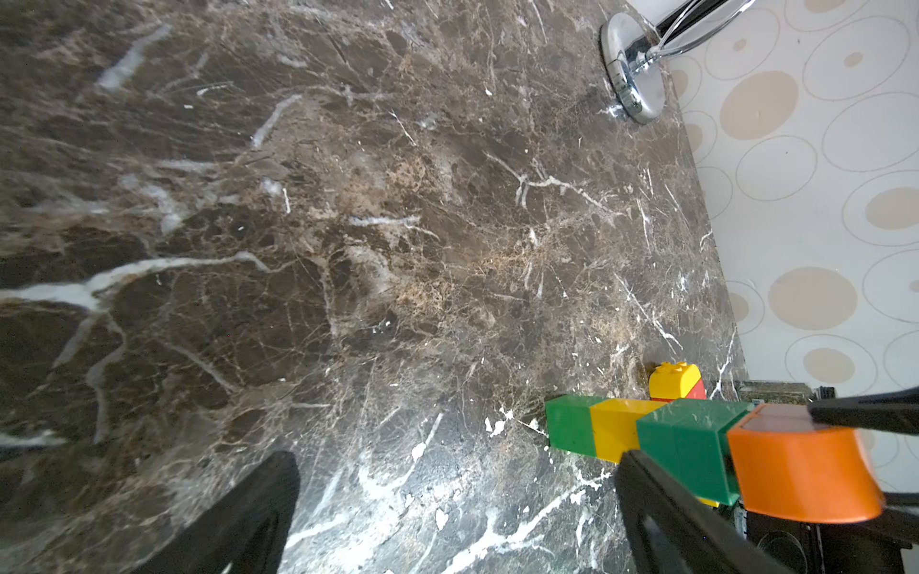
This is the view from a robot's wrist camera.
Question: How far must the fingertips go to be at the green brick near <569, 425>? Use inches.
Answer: 6.6 inches

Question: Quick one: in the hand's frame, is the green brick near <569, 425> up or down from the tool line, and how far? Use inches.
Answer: Down 4.0 inches

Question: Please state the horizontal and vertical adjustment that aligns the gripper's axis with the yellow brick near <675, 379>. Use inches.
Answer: Right 9.1 inches, down 5.7 inches

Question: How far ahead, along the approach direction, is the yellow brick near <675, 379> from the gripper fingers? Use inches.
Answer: 7.8 inches

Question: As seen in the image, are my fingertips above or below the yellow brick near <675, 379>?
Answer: Below

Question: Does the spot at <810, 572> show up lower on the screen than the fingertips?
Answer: Yes

